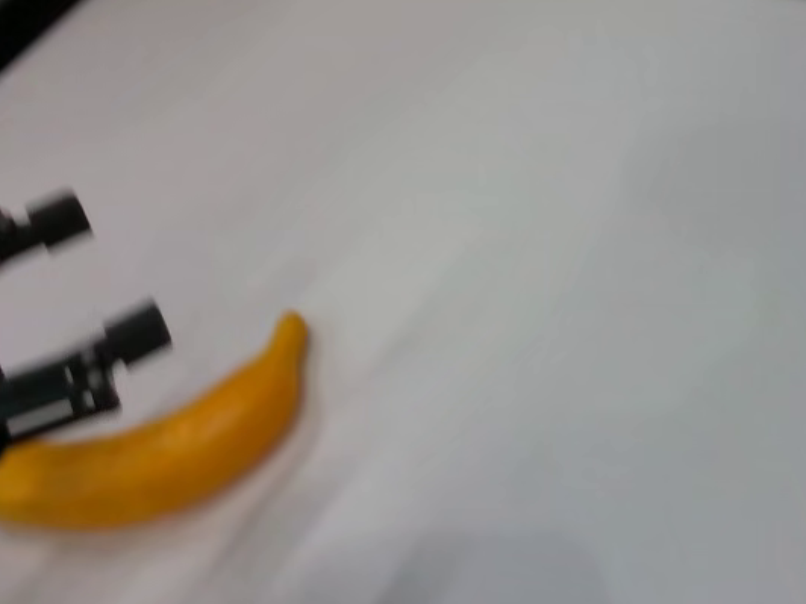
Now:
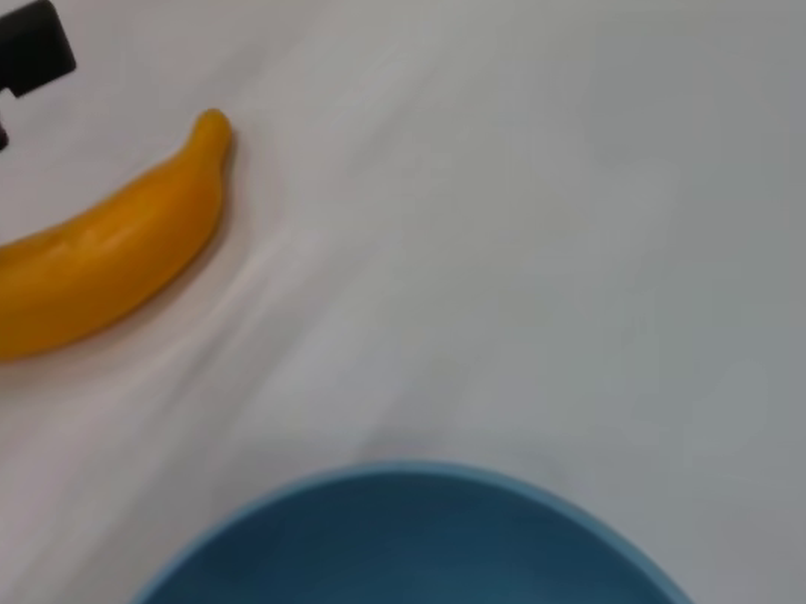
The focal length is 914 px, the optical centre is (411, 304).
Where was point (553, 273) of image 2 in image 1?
[582, 502]
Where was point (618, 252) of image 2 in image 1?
[636, 487]
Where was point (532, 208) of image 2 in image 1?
[565, 442]
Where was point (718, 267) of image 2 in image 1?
[719, 507]
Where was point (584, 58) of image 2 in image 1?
[610, 309]
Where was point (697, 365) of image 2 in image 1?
[700, 596]
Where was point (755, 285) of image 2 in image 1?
[749, 526]
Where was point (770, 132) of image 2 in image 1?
[764, 387]
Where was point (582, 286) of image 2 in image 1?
[606, 517]
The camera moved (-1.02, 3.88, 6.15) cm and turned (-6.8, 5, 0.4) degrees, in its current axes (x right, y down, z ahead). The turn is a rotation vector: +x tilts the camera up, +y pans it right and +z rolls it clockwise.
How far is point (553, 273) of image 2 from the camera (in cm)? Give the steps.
In image 1: (582, 502)
Lens distortion: small
Corrected for the turn = (582, 502) rotated by (6.8, -5, -0.4) degrees = (499, 388)
Parallax in y = 388 - 273 = 115 px
Pixels from centre = 388 - 304 = 84 px
Depth = (focal length · move down - pixels from centre · move ahead) / parallax = (914 · 3.88 - 84 · 6.15) / 115 = (3546.32 - 516.6) / 115 = 3029.72 / 115 = 26.3 cm
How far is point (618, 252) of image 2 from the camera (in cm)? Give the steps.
In image 1: (636, 487)
Lens distortion: small
Corrected for the turn = (636, 487) rotated by (6.8, -5, -0.4) degrees = (551, 373)
Parallax in y = 373 - 252 = 121 px
Pixels from centre = 373 - 304 = 69 px
Depth = (focal length · move down - pixels from centre · move ahead) / parallax = (914 · 3.88 - 69 · 6.15) / 121 = (3546.32 - 424.35) / 121 = 3121.97 / 121 = 25.8 cm
